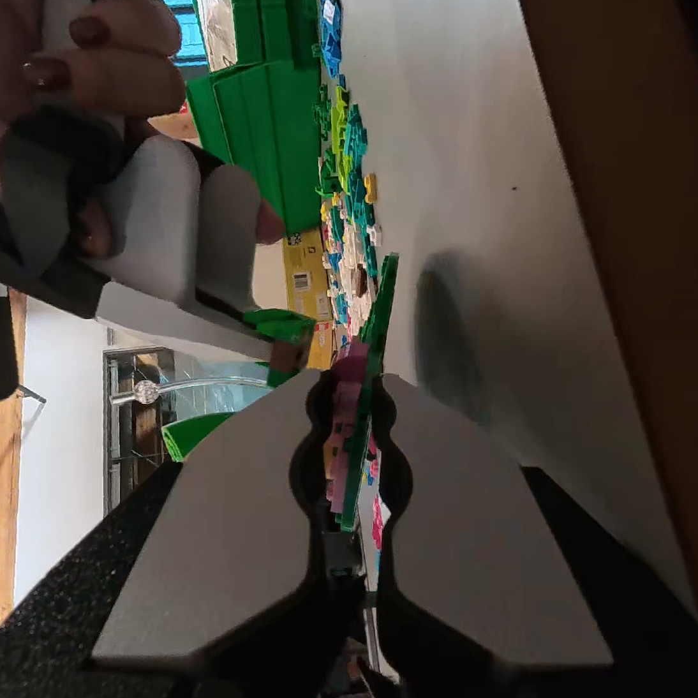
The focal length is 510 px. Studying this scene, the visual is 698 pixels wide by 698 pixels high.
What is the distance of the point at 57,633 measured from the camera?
6.1 cm

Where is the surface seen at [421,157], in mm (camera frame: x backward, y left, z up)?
(-189, -25, 64)

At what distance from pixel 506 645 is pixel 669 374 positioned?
0.045 metres

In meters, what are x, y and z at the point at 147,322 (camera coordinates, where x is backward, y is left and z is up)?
(-0.160, 0.062, 0.006)

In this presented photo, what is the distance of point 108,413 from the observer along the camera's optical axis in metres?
4.204

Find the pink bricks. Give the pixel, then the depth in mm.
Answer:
[348,400], 133 mm

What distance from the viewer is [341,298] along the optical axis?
1.729 feet

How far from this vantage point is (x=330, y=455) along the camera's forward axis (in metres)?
0.138

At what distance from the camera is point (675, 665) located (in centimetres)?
5.8

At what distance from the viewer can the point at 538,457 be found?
10.9 centimetres

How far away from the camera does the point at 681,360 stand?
0.246 feet

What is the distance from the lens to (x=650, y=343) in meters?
0.077
